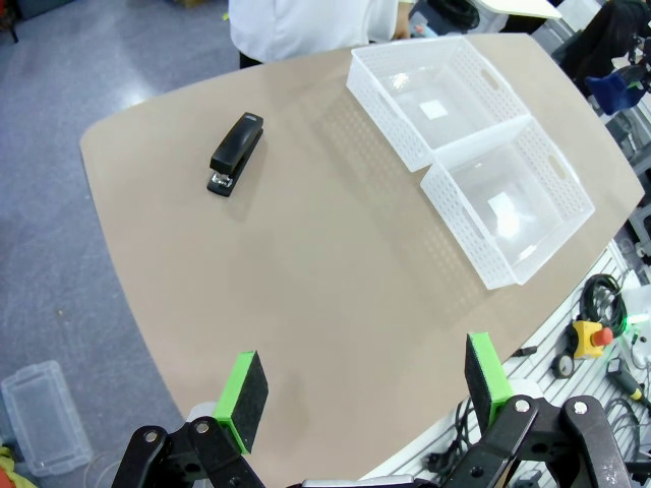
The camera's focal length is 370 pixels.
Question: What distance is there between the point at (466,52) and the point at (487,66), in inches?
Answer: 2.2 in

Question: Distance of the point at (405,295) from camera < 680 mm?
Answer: Yes

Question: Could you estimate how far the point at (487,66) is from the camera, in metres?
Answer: 0.613 m

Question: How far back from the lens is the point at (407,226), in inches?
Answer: 20.4 in

